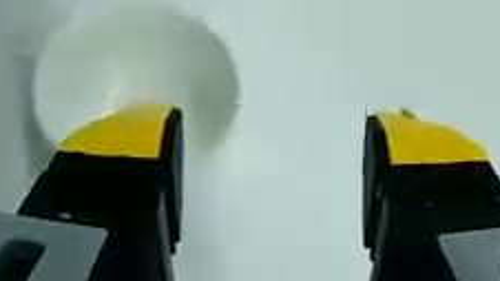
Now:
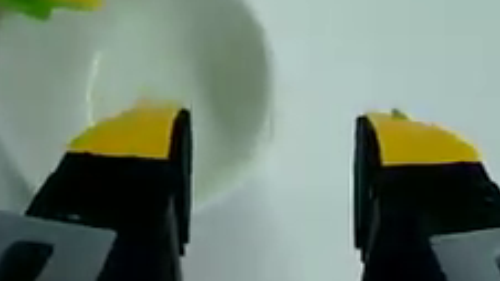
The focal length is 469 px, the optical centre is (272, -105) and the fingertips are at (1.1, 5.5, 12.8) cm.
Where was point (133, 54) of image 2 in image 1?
[133, 83]
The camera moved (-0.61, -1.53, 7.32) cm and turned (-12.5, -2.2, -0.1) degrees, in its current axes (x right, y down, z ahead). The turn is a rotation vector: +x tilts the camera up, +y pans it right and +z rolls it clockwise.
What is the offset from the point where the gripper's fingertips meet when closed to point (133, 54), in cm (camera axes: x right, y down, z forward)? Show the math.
Match in image 1: (133, 83)
Lens distortion: too large to triangulate
Estimated depth ≈ 18.3 cm
Right of the camera ≈ -5.8 cm
Down from the camera ≈ 6.7 cm
Offset = (right, down, depth) - fingertips = (-5.8, 6.7, 18.3) - (1.1, 5.5, 12.8) = (-6.9, 1.2, 5.5) cm
Between the fingers? no
